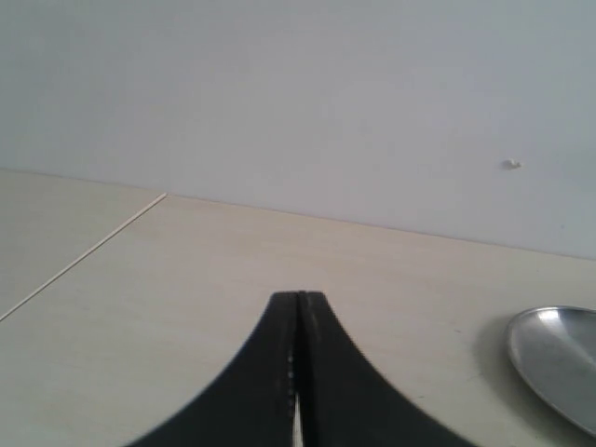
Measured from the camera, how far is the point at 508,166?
0.628m

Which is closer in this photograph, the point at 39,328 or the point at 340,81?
the point at 39,328

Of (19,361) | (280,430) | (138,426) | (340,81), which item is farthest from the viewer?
(340,81)

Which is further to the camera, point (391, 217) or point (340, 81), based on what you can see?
point (391, 217)

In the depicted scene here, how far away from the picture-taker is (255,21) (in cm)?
60.8

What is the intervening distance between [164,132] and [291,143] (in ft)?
0.657

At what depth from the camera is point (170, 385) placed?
38.8 cm

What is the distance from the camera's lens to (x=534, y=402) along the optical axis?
393mm

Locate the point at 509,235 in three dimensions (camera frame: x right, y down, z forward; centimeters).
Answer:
(31.1, 4.7, 67.3)

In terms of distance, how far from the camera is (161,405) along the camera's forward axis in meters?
0.368

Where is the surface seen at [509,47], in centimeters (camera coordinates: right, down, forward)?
(25.9, -18.9, 56.3)

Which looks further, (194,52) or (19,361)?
(194,52)

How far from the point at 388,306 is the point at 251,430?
18.52 inches

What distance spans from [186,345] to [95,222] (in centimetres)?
31.1

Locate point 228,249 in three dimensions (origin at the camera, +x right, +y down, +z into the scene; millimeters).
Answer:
(-91, 62, 610)

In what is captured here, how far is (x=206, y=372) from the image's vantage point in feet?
1.325

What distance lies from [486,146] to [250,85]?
334 mm

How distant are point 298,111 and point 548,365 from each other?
427 mm

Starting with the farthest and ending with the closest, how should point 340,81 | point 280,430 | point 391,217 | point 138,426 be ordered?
point 391,217, point 340,81, point 138,426, point 280,430

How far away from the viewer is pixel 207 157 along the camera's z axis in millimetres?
716

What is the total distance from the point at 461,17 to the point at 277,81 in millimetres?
246

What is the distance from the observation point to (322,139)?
663mm

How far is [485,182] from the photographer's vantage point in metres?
0.644
